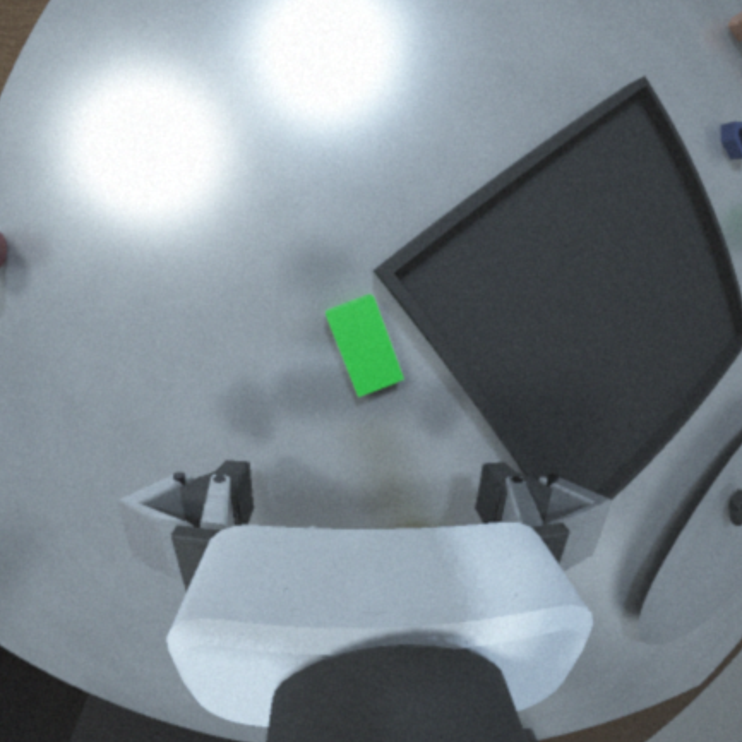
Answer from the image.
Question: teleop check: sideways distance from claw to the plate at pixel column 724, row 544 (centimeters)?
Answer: right: 35.3 cm

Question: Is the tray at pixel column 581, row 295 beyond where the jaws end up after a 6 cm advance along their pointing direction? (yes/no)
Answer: no

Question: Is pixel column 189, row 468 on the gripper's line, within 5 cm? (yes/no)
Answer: no

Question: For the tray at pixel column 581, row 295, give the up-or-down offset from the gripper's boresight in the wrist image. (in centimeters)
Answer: up: 7.5 cm

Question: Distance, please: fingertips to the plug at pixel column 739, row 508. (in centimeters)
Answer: 33.1 cm

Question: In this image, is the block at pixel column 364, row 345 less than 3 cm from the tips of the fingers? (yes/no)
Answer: no

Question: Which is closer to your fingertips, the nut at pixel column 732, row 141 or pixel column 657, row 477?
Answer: pixel column 657, row 477

